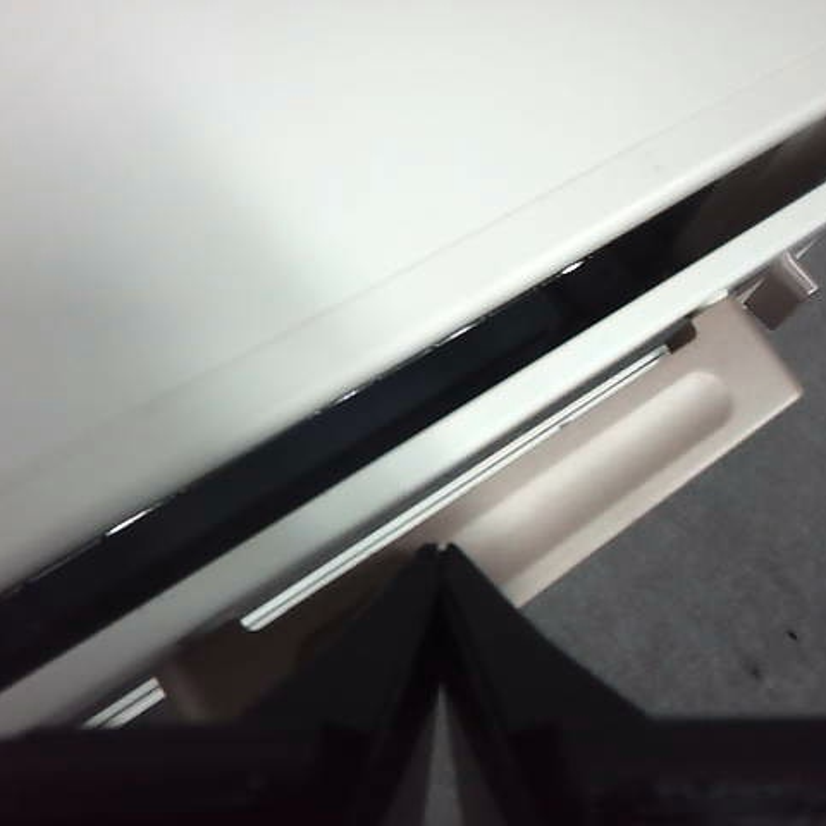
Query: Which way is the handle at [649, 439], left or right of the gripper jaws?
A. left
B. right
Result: B
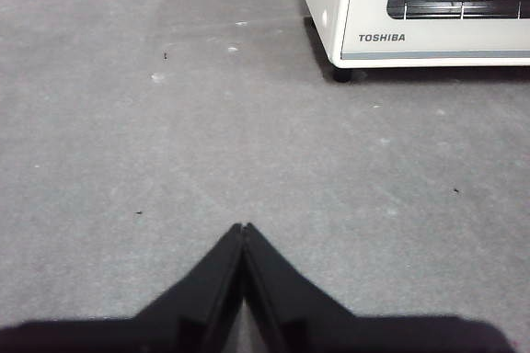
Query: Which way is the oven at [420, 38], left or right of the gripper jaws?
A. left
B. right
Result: B
